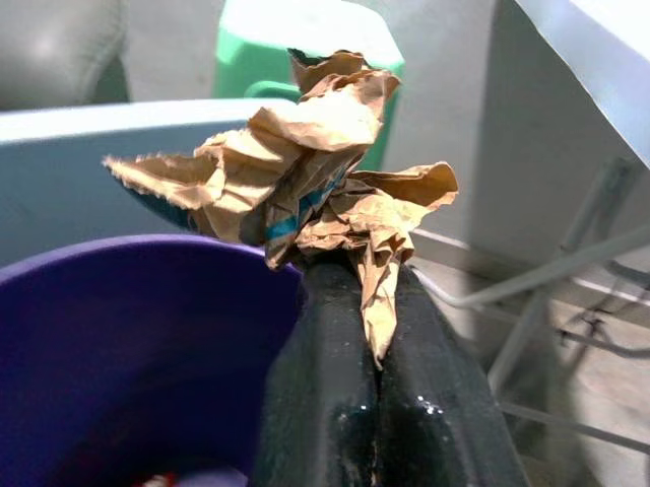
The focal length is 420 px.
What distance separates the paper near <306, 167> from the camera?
about 8.7 centimetres

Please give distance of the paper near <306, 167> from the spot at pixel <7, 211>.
about 24.1 centimetres

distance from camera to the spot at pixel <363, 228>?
about 8.6 centimetres

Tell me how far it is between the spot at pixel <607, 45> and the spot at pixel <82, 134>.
about 36.5 centimetres

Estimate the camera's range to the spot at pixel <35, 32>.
about 47.0 centimetres

